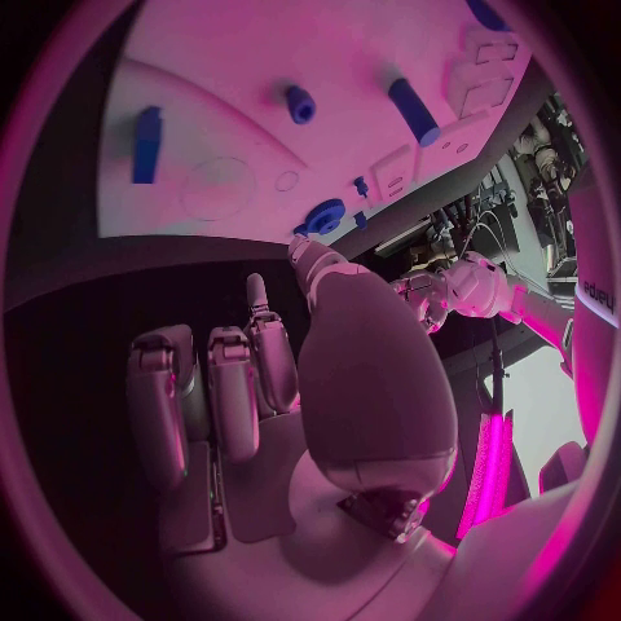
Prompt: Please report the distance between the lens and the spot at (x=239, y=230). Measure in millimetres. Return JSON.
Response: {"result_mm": 199}

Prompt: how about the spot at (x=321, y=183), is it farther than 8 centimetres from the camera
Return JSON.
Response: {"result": true}

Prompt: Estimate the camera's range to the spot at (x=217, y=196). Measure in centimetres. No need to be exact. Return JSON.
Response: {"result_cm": 13}

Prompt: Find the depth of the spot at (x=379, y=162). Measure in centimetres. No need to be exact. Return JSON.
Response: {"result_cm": 17}

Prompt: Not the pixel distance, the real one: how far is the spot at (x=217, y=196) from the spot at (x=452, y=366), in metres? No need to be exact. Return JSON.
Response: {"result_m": 2.99}

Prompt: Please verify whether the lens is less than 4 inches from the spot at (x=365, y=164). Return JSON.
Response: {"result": false}

